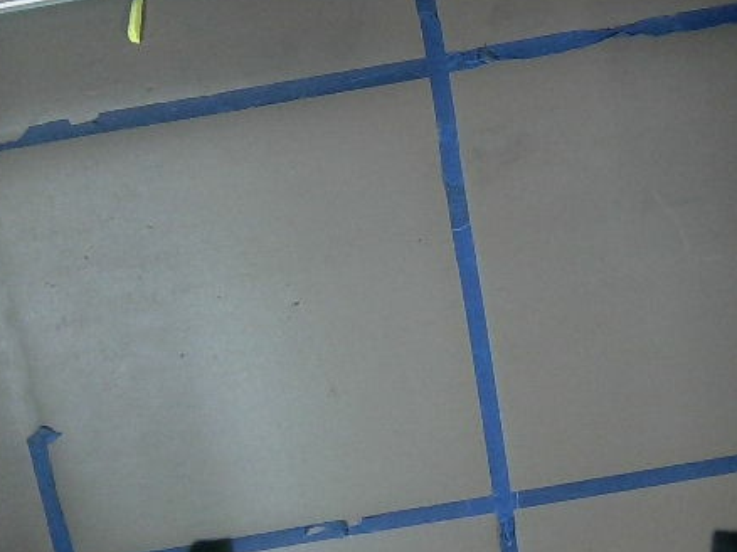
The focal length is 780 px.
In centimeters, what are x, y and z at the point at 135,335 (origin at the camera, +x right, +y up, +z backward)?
(-12.6, -3.2, -43.0)

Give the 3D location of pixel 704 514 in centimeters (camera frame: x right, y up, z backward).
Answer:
(19.2, -13.6, -43.6)

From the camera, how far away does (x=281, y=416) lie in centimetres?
43.5

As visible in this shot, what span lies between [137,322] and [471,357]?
18.3 cm

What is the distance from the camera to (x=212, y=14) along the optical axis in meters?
0.401

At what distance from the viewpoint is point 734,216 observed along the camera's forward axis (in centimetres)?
40.8

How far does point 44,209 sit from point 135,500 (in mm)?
168

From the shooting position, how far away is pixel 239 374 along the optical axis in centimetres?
43.2

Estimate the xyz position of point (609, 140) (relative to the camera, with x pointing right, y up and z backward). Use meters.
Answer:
(0.127, 0.072, -0.404)

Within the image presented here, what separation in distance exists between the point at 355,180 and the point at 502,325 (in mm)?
112

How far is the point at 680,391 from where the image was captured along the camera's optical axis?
42.5 cm

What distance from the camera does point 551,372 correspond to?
426mm

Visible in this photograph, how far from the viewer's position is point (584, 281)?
41.7 centimetres

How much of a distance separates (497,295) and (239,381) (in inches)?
5.85

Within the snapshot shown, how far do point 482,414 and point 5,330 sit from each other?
26.3 cm

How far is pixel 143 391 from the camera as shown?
17.15 inches

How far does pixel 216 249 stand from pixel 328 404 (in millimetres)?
105

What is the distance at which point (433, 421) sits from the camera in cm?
43.3
